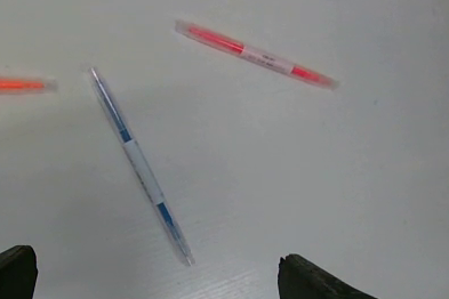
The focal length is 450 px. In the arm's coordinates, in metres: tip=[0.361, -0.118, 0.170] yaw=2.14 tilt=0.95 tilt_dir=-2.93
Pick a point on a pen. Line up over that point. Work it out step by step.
Pen: pixel (135, 155)
Spot straight below the gripper: (59, 232)
Error right in the picture ≈ 0.050 m
Error up in the picture ≈ 0.051 m
Picture right, in the arm's axes = (cos(yaw), sin(yaw)) = (cos(2.14), sin(2.14)) = (-0.539, 0.842)
Picture up, in the arm's axes = (-sin(yaw), cos(yaw)) = (-0.842, -0.539)
Move = error right × picture right + error up × picture up = 0.050 × (-0.539, 0.842) + 0.051 × (-0.842, -0.539) = (-0.070, 0.015) m
Target = tip + move = (0.361, -0.118) + (-0.070, 0.015) = (0.291, -0.103) m
Length of the move = √((-0.070)² + 0.015²) = 0.072 m
Lined up before the move (within 0.02 m)? 0.072 ≥ 0.02, so no
